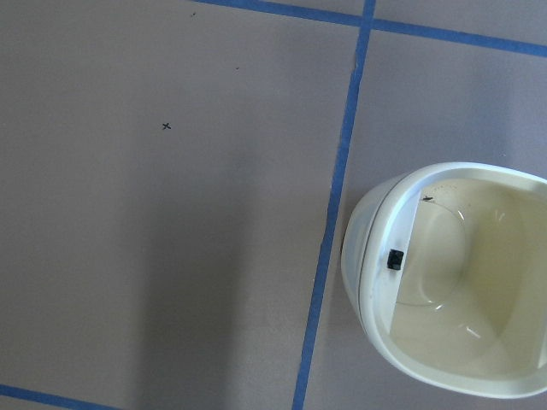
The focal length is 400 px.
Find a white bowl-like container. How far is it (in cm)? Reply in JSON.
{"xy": [455, 316], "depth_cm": 34.8}
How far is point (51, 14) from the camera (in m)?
0.371
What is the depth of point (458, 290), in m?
0.357
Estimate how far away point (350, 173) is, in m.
0.363
